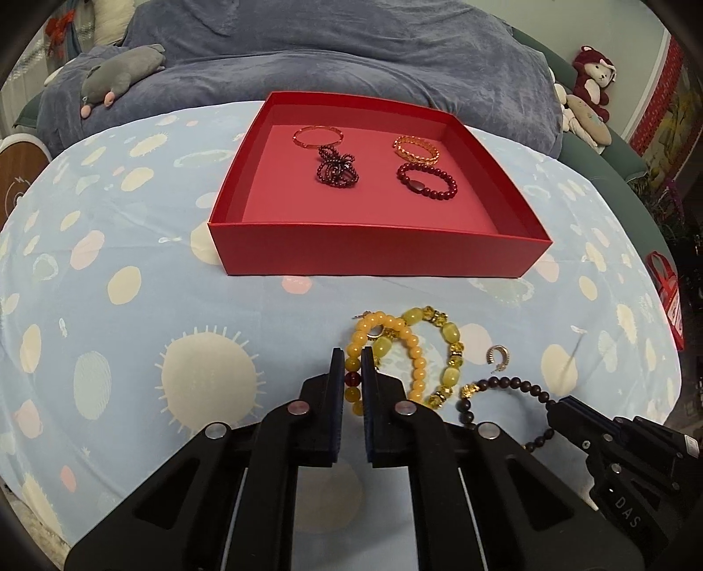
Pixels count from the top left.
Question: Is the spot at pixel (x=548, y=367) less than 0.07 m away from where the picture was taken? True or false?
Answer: False.

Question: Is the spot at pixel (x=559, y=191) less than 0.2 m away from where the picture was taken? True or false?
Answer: False.

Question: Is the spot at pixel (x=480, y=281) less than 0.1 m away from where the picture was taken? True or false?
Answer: False.

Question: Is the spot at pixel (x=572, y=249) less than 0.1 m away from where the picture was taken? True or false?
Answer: False.

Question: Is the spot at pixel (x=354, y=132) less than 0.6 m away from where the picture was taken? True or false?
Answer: True.

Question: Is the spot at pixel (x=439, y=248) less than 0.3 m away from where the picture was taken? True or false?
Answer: True.

